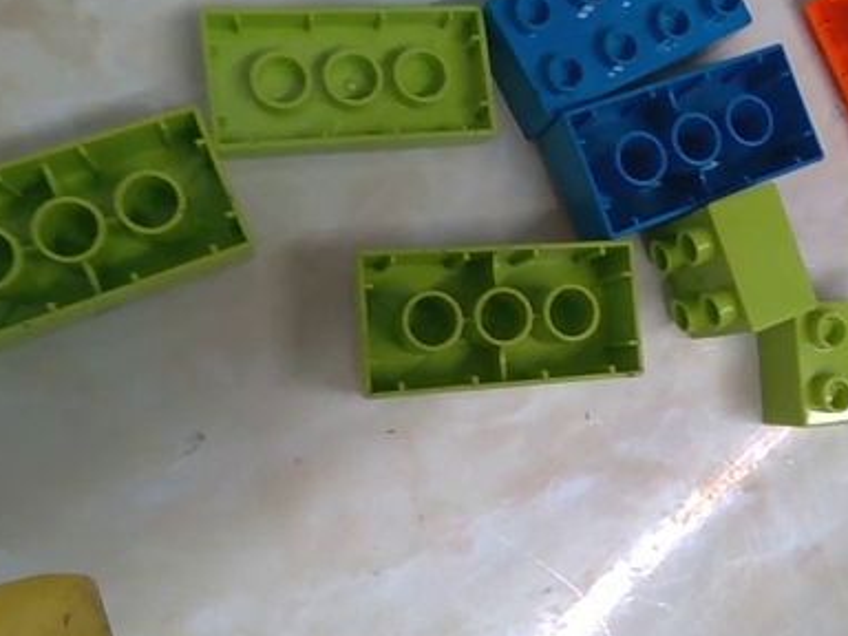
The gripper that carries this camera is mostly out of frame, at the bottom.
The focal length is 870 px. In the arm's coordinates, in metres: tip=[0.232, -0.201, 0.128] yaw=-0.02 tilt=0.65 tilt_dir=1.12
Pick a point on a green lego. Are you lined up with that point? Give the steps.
Green lego: at (312, 80)
Where the gripper would land if lowered straight down: (390, 517)
Error right in the image ~ -0.022 m
Error up in the image ~ 0.100 m
Image right, in the arm's axes = (cos(yaw), sin(yaw)) = (cos(-0.02), sin(-0.02)) = (1.000, -0.020)
Image up, in the arm's axes = (-sin(yaw), cos(yaw)) = (0.020, 1.000)
Move = error right * image right + error up * image up = -0.022 * (1.000, -0.020) + 0.100 * (0.020, 1.000) = (-0.020, 0.100) m
New position = tip + move = (0.232, -0.201) + (-0.020, 0.100) = (0.212, -0.101) m
Distance to move = sqrt((-0.020)**2 + 0.100**2) = 0.102 m
Lined up (within 0.02 m)? 0.102 >= 0.02, so no
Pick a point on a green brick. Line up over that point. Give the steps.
Green brick: at (16, 248)
Where the gripper would land if lowered straight down: (390, 517)
Error right in the image ~ -0.076 m
Error up in the image ~ 0.054 m
Image right, in the arm's axes = (cos(yaw), sin(yaw)) = (cos(-0.02), sin(-0.02)) = (1.000, -0.020)
Image up, in the arm's axes = (-sin(yaw), cos(yaw)) = (0.020, 1.000)
Move = error right * image right + error up * image up = -0.076 * (1.000, -0.020) + 0.054 * (0.020, 1.000) = (-0.075, 0.056) m
New position = tip + move = (0.232, -0.201) + (-0.075, 0.056) = (0.157, -0.145) m
Distance to move = sqrt((-0.075)**2 + 0.056**2) = 0.094 m
Lined up already (within 0.02 m)? 0.094 >= 0.02, so no
